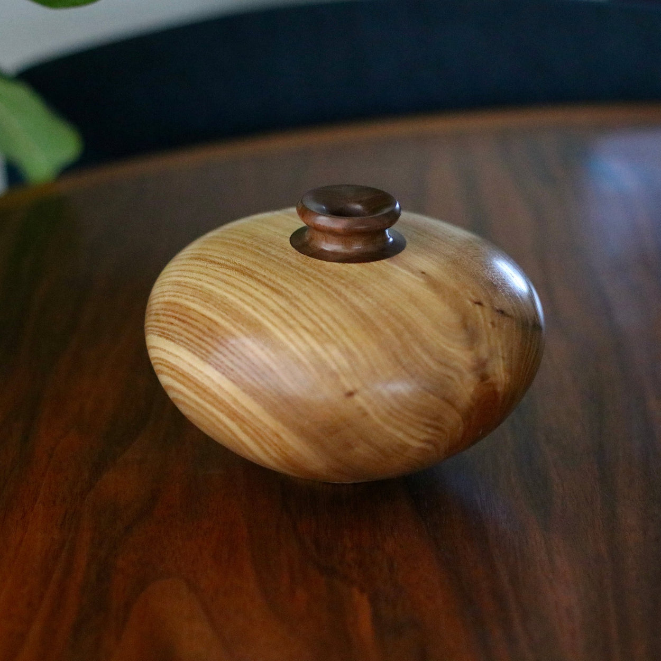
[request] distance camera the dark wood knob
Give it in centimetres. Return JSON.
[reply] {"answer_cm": 45.3}
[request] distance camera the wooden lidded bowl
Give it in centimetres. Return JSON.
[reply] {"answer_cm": 42.8}
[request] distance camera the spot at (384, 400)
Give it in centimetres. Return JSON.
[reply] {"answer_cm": 42.8}
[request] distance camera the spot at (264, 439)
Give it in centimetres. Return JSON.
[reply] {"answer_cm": 44.1}
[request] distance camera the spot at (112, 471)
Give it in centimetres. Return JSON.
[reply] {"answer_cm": 49.8}
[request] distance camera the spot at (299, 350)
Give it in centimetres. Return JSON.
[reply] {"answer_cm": 42.8}
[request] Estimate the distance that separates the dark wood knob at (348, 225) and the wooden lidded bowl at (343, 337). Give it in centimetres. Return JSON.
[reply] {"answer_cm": 4.9}
